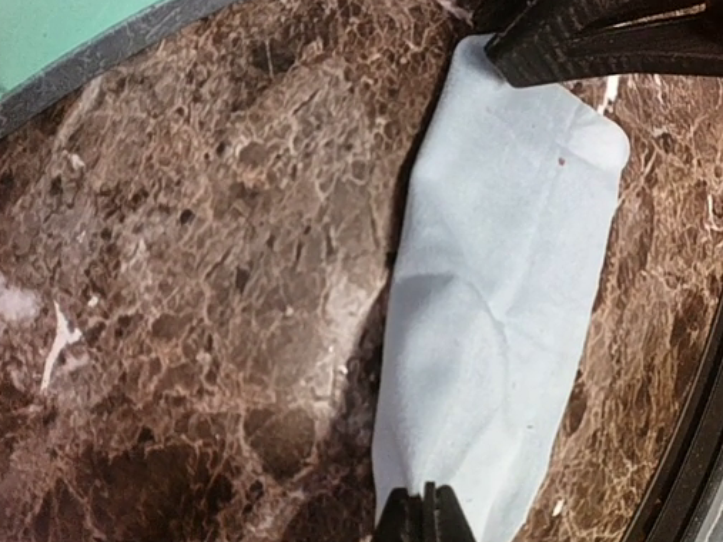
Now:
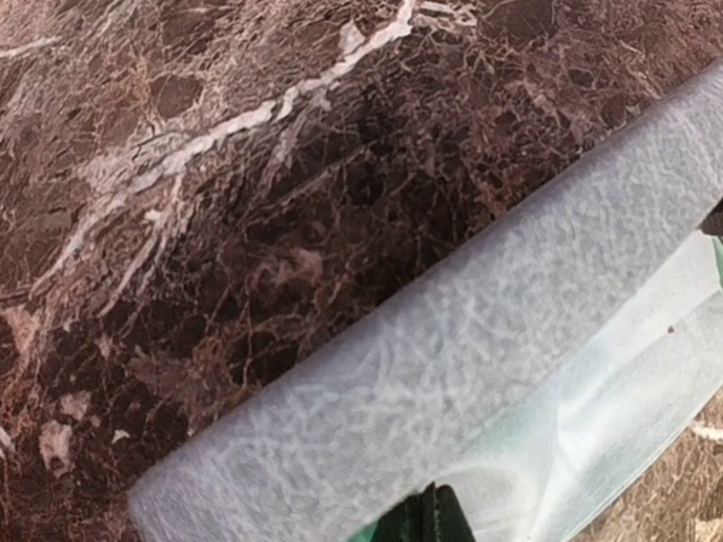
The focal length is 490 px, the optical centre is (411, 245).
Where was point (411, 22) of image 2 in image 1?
out of view
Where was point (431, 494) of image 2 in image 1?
on the gripper
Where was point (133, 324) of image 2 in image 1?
out of view
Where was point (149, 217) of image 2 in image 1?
out of view
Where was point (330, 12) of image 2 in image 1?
out of view
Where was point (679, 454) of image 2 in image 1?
[417, 19]
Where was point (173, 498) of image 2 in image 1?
moved
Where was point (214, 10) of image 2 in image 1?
out of view
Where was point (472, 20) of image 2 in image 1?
out of view
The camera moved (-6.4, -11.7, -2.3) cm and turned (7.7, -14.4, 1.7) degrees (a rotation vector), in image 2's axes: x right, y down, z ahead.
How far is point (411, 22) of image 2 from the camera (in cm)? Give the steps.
In image 1: out of view, so can't triangulate
Depth by eye ~ 15.7 cm
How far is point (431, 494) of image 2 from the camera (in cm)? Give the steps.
In image 1: it moves with the camera, so can't triangulate
Depth by eye ~ 8.5 cm
